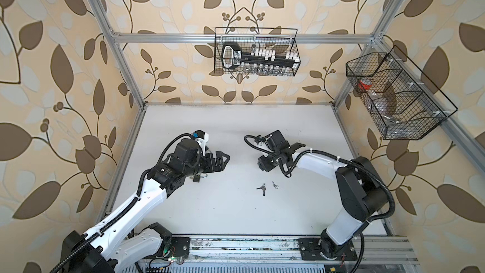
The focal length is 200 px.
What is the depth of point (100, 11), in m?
0.847
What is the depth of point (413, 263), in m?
0.725
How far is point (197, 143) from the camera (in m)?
0.608
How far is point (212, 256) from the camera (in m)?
0.739
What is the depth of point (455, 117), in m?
0.611
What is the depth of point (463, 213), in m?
0.612
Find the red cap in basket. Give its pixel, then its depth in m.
(365, 83), 0.893 m
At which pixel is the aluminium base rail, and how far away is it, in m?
(227, 249), 0.760 m
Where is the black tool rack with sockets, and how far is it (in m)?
(258, 61), 0.867 m
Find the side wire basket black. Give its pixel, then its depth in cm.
(403, 104), 74.3 cm
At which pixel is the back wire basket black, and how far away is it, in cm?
(238, 51), 84.0 cm
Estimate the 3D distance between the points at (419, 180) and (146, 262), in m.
1.016
